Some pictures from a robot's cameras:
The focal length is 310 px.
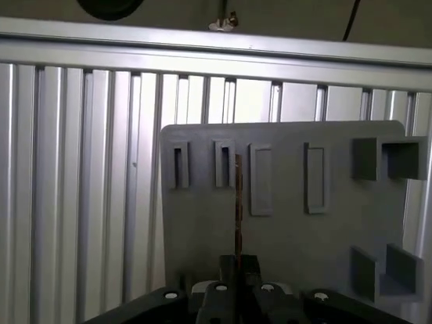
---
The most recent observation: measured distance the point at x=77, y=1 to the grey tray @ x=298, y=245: 113.0 centimetres
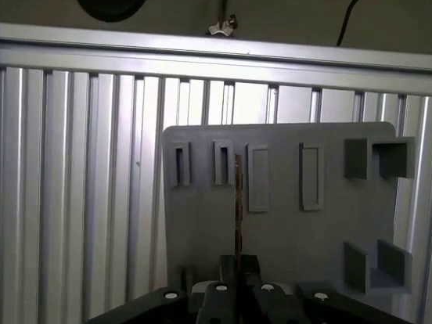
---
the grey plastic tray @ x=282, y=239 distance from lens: 27.4 centimetres
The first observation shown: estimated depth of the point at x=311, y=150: 25.2 centimetres
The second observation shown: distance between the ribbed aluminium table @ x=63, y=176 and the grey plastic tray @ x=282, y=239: 20.2 centimetres
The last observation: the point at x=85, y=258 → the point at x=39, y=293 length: 5.3 centimetres
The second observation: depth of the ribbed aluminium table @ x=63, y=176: 27.1 centimetres
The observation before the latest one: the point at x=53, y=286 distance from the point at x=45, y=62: 19.0 centimetres
